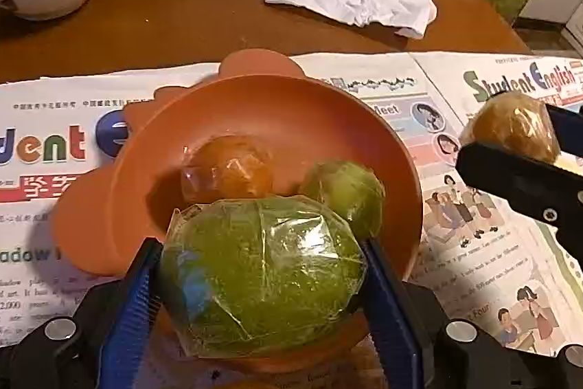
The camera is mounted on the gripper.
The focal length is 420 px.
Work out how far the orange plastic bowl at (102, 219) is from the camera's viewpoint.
approx. 15 cm

